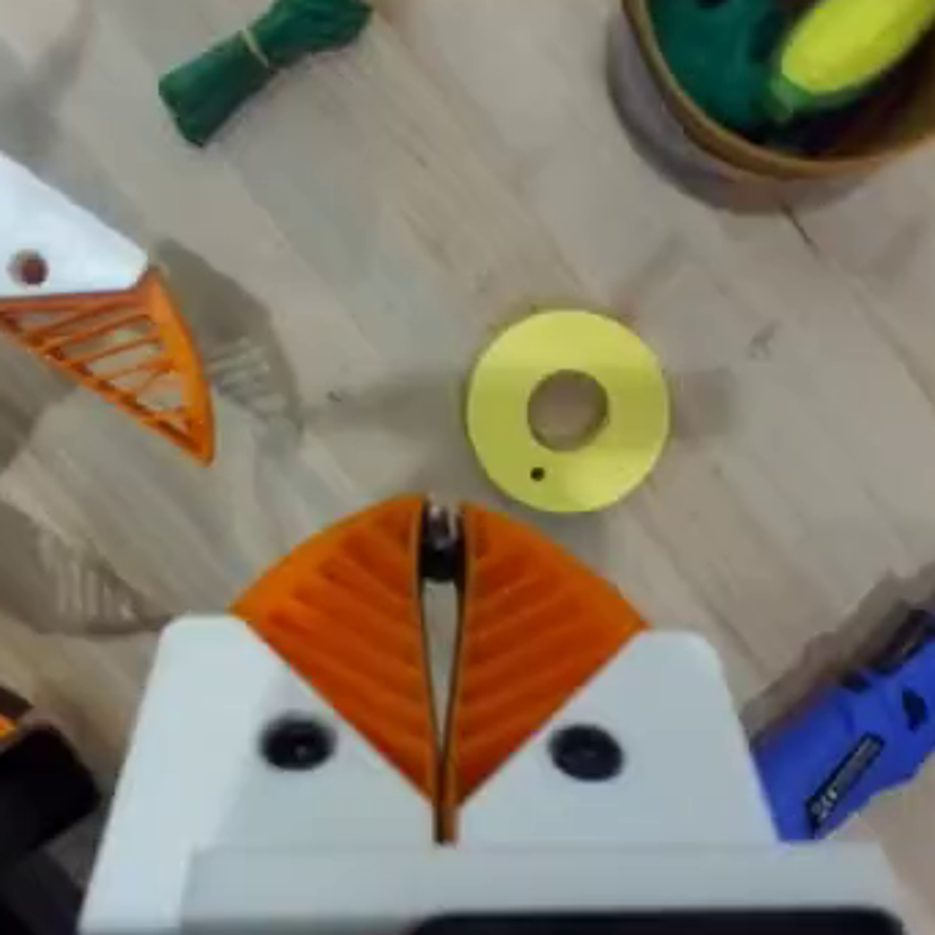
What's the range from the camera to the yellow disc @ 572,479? 43.8 cm
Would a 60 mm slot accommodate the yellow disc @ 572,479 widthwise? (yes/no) No
